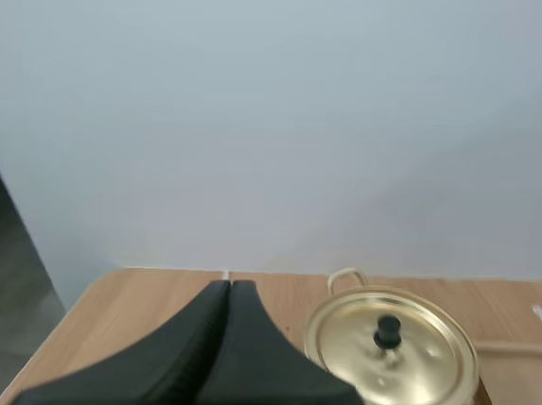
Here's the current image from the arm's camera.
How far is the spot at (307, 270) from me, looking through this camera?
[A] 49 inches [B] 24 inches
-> [B]
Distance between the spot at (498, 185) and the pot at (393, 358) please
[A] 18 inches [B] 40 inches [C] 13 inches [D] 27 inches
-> [C]
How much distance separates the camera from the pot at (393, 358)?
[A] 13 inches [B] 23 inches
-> [A]
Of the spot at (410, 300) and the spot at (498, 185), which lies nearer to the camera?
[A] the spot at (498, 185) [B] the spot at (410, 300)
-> [B]
